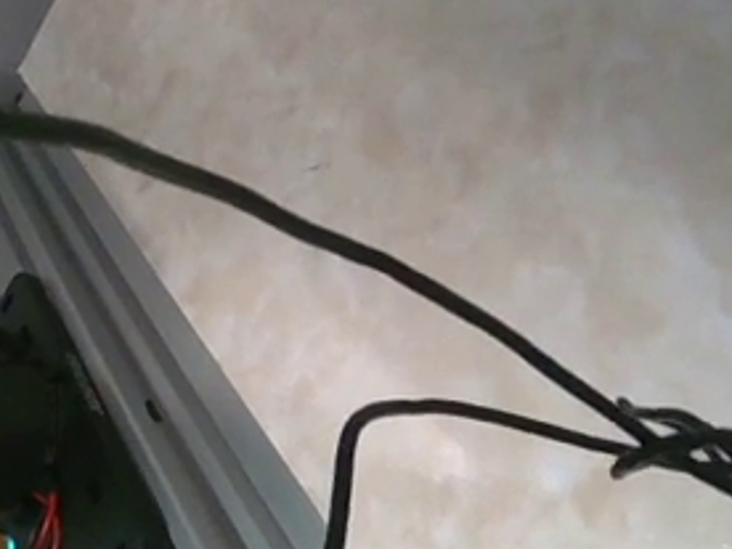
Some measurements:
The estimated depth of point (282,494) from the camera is 32.8 cm.
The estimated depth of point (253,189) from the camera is 38.7 cm.
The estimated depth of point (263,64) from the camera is 41.3 cm.
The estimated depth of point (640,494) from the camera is 24.1 cm.
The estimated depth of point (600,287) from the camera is 26.7 cm.
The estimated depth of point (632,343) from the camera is 25.5 cm.
